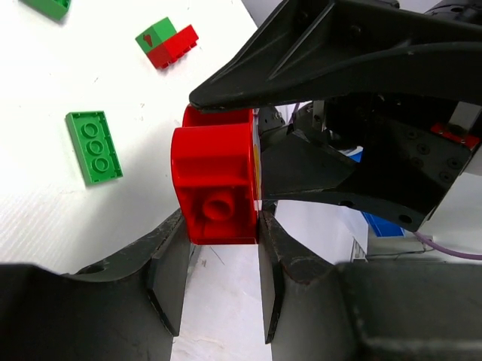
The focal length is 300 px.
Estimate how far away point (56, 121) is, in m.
0.25
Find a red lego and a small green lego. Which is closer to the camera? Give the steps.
Red lego: at (164, 54), depth ≈ 33.1 cm
Small green lego: at (87, 127), depth ≈ 26.5 cm
Compare the depths: 26.5 < 33.1
Closer to the camera: small green lego
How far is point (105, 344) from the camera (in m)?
0.06
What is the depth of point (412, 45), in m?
0.11
